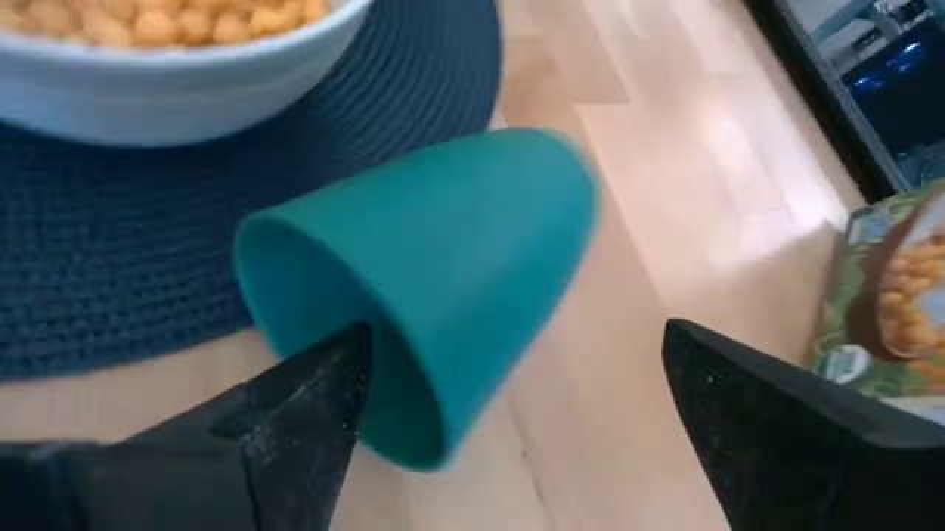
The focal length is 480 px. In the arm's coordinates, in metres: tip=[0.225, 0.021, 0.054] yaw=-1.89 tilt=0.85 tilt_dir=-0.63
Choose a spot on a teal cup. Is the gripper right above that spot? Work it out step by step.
Teal cup: at (428, 280)
Spot straight below the gripper: (496, 356)
Offset right in the image ≈ -0.021 m
Offset up in the image ≈ 0.013 m
Image right, in the arm's axes = (cos(yaw), sin(yaw)) = (cos(-1.89), sin(-1.89)) = (-0.314, -0.949)
Image up, in the arm's axes = (-sin(yaw), cos(yaw)) = (0.949, -0.314)
Move = offset right * image right + offset up * image up = -0.021 * (-0.314, -0.949) + 0.013 * (0.949, -0.314) = (0.019, 0.016) m
New position = tip + move = (0.225, 0.021) + (0.019, 0.016) = (0.244, 0.037) m
Distance to move = sqrt(0.019^2 + 0.016^2) = 0.025 m
Lined up (within 0.02 m)? 0.025 >= 0.02, so no
